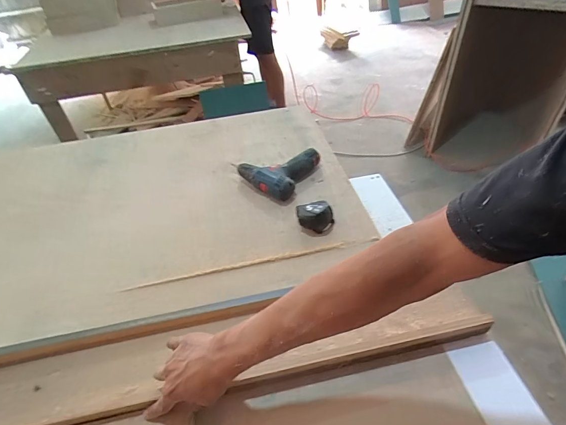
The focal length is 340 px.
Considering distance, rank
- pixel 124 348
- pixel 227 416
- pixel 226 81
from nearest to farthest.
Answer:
pixel 227 416 < pixel 124 348 < pixel 226 81

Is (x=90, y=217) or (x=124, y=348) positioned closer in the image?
(x=124, y=348)

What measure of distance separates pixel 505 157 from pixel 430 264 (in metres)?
2.167

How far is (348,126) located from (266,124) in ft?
5.193

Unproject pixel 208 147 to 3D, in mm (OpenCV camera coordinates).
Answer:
(-216, -188, 1000)

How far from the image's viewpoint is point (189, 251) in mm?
731

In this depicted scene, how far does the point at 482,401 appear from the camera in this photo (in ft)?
1.601

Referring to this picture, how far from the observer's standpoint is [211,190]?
2.841ft

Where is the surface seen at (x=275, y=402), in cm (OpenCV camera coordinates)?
(-1.0, 28.2, 51.1)

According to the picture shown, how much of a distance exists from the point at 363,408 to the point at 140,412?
323 millimetres

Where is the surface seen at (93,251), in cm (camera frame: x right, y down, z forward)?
(-40.6, 8.3, 73.9)

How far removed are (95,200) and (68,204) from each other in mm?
70

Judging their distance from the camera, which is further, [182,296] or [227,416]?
[182,296]

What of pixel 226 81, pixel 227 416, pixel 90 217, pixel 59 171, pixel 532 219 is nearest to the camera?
pixel 532 219

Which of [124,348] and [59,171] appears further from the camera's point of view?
[59,171]

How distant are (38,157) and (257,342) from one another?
952mm

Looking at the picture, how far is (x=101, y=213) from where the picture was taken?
2.692 feet

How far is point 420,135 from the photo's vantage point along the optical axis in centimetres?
218.5

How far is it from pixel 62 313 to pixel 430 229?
66.1 centimetres

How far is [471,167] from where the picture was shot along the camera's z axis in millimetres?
2044

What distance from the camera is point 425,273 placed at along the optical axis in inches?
12.78

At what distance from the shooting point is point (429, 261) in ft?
1.046

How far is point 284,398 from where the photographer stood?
51.5cm
